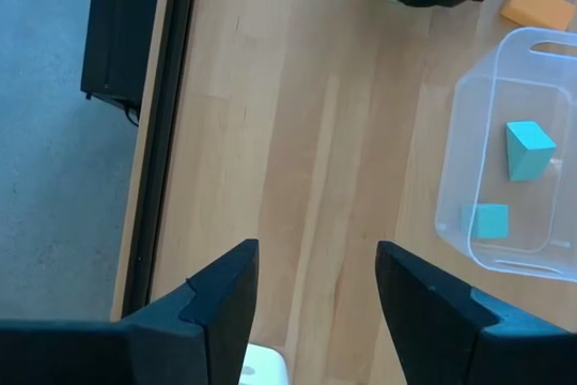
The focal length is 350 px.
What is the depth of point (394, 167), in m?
0.355
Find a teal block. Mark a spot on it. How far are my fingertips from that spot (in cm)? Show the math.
Where the fingertips would meet: pixel (319, 257), depth ~ 11.0 cm
Teal block: pixel (532, 148), depth ~ 32.3 cm
Forward = object depth - fingertip depth = 32.3 - 11.0 = 21.3 cm
Right of the fingertips ~ 22.1 cm
Down from the fingertips ~ -6.5 cm
Straight-line distance = sqrt(forward**2 + right**2 + down**2) = sqrt(21.3**2 + 22.1**2 + (-6.5)**2) = 31.4 cm
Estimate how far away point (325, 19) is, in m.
0.353
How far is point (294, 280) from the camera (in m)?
0.356
